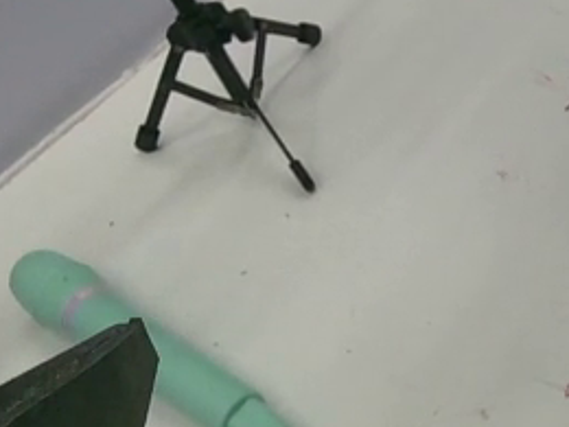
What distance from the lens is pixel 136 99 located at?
714 millimetres

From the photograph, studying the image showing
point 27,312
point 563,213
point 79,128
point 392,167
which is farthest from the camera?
point 79,128

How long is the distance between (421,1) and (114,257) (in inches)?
11.56

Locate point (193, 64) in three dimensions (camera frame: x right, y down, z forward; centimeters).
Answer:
(-7.0, -12.0, 71.7)

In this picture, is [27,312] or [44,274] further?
[27,312]

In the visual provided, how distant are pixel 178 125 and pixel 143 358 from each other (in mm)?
526

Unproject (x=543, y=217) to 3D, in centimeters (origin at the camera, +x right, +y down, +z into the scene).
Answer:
(15.0, 0.2, 47.9)

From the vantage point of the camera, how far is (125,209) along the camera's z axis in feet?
2.08

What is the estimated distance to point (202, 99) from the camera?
62.5cm

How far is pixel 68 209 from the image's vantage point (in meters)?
0.66

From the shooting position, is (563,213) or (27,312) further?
(27,312)

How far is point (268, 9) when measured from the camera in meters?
0.72

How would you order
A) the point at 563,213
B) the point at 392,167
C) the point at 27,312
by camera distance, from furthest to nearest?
the point at 27,312
the point at 392,167
the point at 563,213

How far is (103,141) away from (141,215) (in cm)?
10.2

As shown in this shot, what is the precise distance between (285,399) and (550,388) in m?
0.15

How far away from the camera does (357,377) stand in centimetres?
46.5

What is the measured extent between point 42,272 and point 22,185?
163 mm

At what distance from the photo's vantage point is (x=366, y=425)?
1.456ft

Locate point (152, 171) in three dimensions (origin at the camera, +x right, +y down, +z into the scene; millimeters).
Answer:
(-93, -30, 647)

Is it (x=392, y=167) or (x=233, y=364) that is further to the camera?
(x=392, y=167)

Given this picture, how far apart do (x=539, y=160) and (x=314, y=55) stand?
0.720 feet

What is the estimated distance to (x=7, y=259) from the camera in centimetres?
64.8

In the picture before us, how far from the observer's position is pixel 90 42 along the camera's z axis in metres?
0.73
